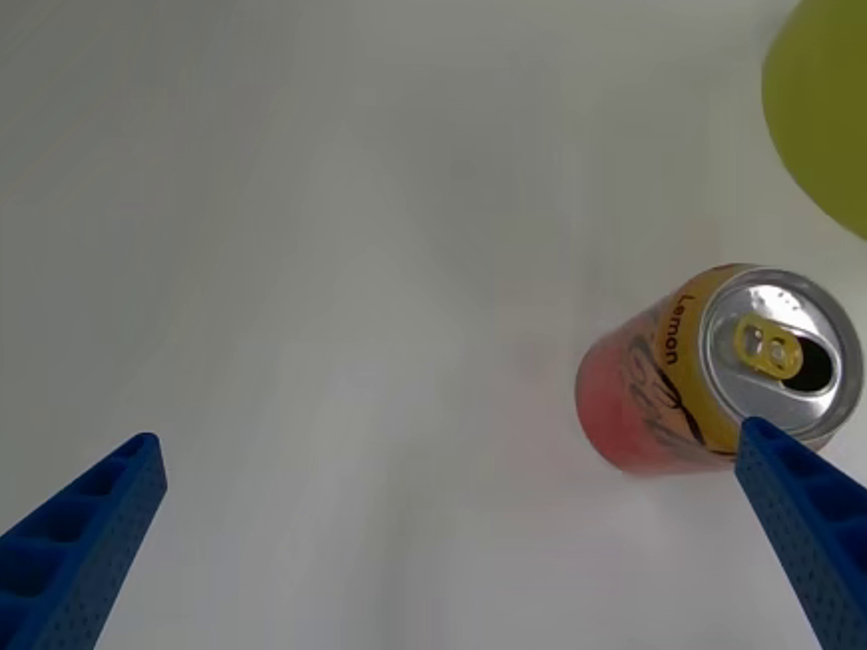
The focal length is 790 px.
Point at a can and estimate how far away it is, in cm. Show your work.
Position in the image: (684, 375)
Edge pixels: (701, 273), (733, 461)
Apparent size = √((733 − 701)² + (461 − 273)²) = 191 px
Real size ≈ 5.9 cm
Distance from the camera = focal length × real size ÷ apparent size = 790 × 5.9 ÷ 191 = 24.4 cm
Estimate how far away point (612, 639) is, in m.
0.323
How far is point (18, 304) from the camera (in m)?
0.316
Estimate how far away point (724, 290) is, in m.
0.246
